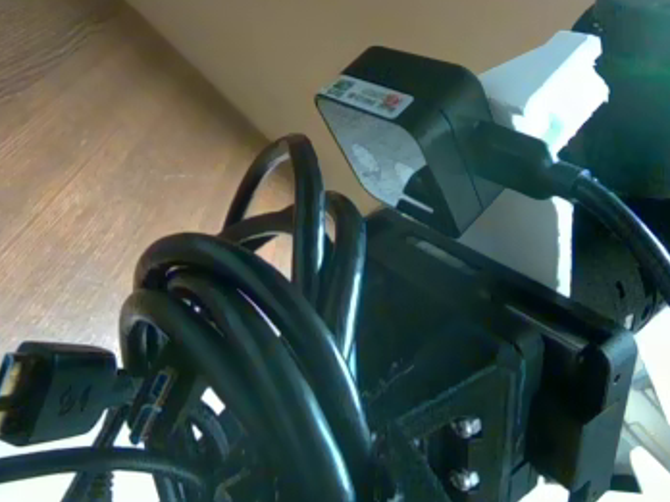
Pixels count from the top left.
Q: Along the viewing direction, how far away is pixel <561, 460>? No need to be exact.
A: 17 centimetres
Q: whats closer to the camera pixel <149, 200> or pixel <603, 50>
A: pixel <603, 50>
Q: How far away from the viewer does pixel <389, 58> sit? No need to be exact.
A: 16 centimetres
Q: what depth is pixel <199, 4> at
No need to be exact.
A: 76 centimetres
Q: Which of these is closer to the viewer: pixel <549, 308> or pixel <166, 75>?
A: pixel <549, 308>
